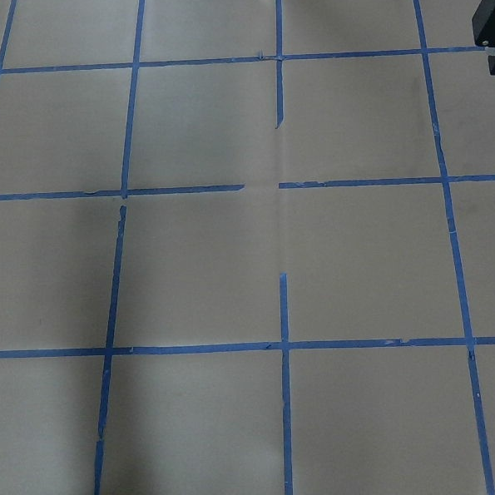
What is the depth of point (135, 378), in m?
0.777
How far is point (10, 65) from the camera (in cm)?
100.5
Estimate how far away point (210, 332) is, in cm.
79.6
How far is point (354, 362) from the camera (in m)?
0.770
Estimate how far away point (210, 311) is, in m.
0.808
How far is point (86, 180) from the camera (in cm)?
90.7
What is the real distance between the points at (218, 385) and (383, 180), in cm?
37.8
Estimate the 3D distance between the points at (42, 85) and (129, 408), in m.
0.555
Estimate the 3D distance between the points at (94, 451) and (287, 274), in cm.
34.0
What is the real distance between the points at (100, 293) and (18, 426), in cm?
19.7
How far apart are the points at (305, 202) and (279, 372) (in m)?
0.247
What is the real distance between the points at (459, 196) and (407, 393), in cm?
29.6
